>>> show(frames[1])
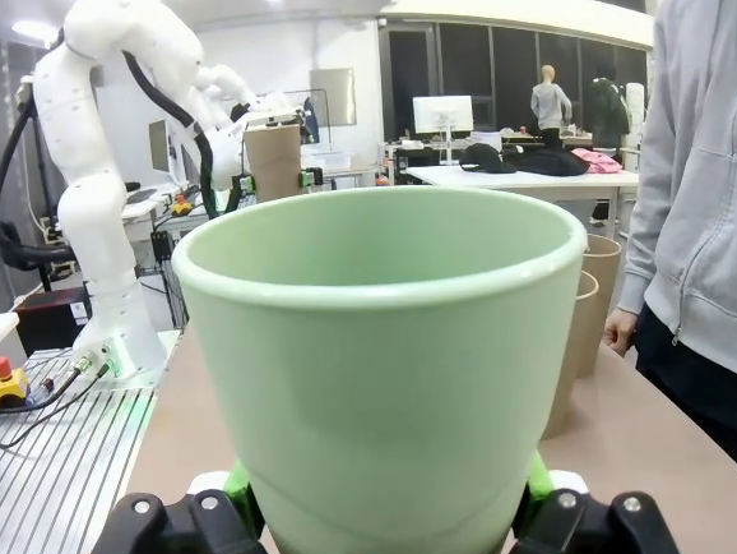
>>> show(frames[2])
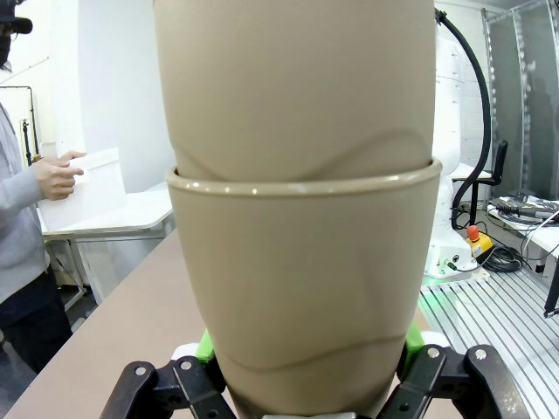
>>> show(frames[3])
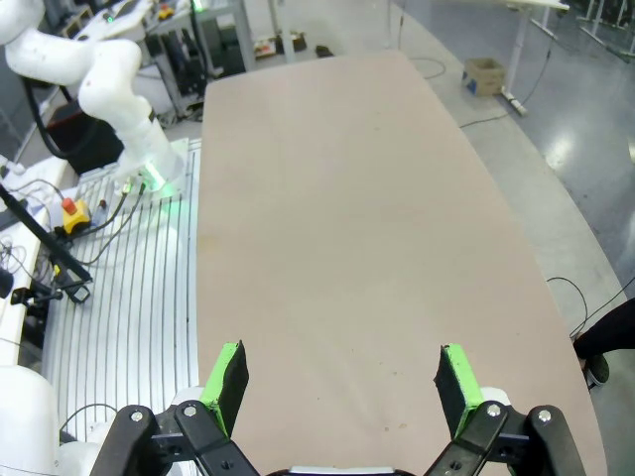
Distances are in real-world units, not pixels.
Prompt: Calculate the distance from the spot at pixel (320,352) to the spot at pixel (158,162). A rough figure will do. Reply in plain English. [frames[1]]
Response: roughly 11 ft

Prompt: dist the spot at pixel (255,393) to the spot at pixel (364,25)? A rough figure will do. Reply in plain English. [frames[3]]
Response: Roughly 11 ft.

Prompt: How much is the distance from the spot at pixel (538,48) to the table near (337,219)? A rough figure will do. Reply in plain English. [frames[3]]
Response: Best guess: 12 ft.

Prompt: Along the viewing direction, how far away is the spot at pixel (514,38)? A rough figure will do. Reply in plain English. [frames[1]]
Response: It's about 18 ft away.

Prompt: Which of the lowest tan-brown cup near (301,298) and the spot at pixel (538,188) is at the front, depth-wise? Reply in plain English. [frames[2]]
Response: The lowest tan-brown cup near (301,298) is nearer.

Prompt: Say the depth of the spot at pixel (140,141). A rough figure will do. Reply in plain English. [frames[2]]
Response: Around 8 ft.

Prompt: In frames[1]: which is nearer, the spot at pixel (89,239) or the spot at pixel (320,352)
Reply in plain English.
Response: The spot at pixel (320,352), it seems.

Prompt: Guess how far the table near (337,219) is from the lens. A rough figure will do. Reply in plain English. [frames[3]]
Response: 2 ft from the camera.

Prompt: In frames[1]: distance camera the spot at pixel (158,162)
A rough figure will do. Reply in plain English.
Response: It's roughly 10 ft from the lens.

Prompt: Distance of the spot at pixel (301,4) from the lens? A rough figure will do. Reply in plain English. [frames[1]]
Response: That's 16 ft.

